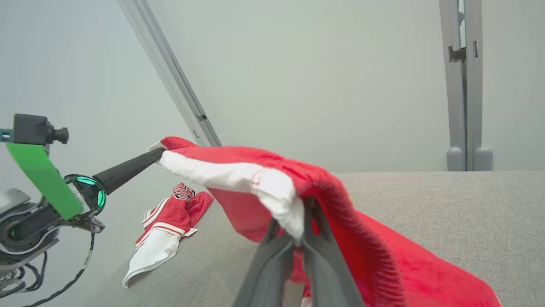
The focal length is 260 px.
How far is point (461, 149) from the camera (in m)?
0.680
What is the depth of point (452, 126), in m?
0.664
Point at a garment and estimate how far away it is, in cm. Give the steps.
Position in the image: (172, 218)
Opposite edges: (128, 269), (196, 193)
Apparent size = sqrt((196 - 128)**2 + (269 - 193)**2) = 102 px
Real size ~ 22.2 cm
Depth = focal length * real size / apparent size = 260 * 22.2 / 102 = 56.6 cm
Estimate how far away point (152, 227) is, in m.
0.537
